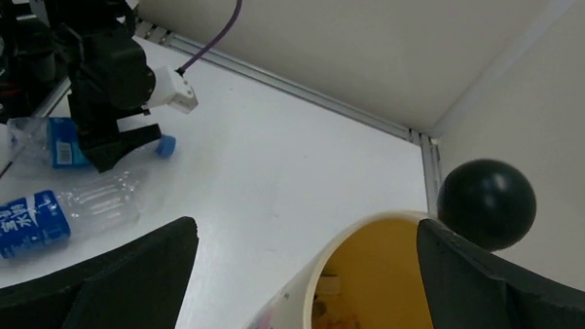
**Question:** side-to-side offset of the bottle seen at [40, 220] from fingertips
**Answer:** left by 32.0cm

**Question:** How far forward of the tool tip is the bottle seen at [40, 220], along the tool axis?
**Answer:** 16.1cm

